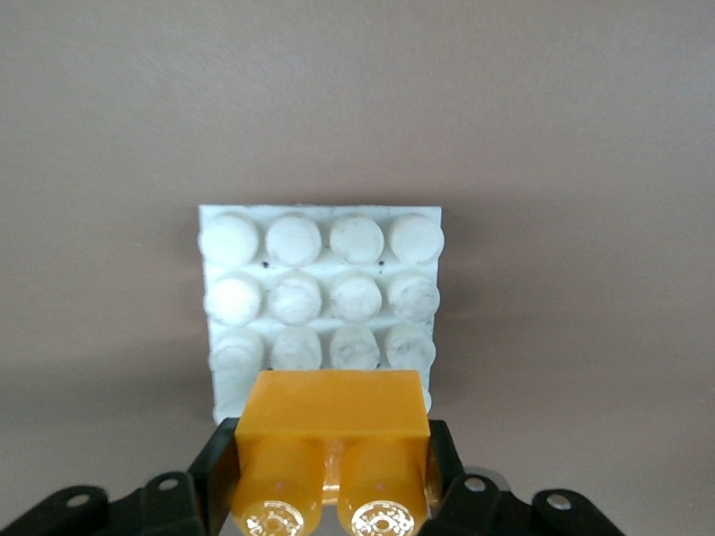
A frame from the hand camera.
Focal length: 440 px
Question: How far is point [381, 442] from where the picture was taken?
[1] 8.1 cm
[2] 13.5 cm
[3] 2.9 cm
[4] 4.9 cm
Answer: [2] 13.5 cm

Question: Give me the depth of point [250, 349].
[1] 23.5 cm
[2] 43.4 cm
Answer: [1] 23.5 cm

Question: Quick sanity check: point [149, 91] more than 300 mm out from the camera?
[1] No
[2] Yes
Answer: [1] No

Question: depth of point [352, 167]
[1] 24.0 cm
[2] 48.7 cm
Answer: [1] 24.0 cm

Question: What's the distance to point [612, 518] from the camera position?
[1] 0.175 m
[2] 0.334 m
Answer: [2] 0.334 m

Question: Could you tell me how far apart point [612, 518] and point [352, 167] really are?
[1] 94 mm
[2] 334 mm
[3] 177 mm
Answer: [2] 334 mm

